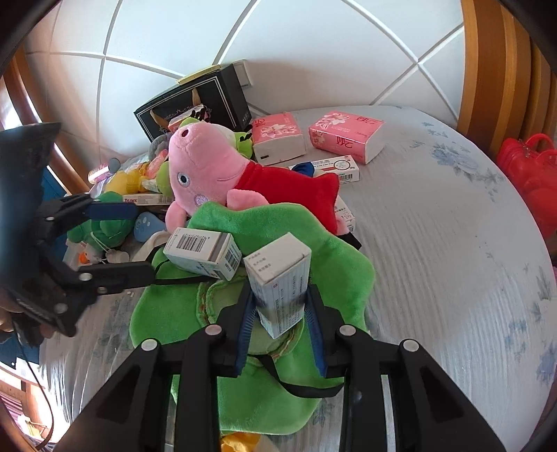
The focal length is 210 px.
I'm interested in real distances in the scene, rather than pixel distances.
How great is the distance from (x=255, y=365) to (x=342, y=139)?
332 millimetres

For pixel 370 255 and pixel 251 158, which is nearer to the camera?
pixel 370 255

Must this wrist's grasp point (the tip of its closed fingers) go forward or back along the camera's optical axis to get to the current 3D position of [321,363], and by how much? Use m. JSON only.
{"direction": "back", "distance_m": 0.061}

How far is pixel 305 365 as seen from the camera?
0.148 m

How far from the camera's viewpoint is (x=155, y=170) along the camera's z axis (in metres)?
0.392

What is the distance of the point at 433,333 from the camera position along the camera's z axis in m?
0.162

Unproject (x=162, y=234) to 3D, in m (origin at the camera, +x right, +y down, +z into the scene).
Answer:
(-0.141, -0.001, 0.235)

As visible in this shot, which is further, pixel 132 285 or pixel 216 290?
pixel 216 290

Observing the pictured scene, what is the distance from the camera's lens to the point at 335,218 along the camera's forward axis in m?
0.202

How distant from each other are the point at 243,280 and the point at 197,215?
0.237ft

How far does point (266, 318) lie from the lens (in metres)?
0.119

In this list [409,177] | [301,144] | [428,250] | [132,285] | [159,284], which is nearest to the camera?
[132,285]

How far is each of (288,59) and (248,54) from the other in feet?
0.349

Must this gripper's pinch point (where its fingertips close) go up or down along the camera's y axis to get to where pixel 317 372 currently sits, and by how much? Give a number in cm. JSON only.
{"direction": "down", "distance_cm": 7.4}

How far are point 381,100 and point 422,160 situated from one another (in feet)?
0.956

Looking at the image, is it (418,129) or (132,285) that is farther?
(418,129)

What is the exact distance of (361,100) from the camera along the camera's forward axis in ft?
1.565

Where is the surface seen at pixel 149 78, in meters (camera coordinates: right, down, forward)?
(-0.399, -0.489, 0.435)

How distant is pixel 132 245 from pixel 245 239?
1.027ft

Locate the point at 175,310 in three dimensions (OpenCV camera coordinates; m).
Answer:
(-0.087, 0.064, 0.160)

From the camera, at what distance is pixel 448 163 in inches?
11.35

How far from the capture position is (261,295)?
0.322 ft

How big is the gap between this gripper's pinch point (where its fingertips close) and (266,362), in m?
0.060

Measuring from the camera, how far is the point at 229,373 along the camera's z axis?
65 mm

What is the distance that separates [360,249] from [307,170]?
12.2cm

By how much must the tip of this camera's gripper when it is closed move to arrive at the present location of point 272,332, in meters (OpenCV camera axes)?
(-0.005, 0.027, 0.001)

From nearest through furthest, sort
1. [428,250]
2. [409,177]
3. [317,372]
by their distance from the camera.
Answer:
[317,372], [428,250], [409,177]
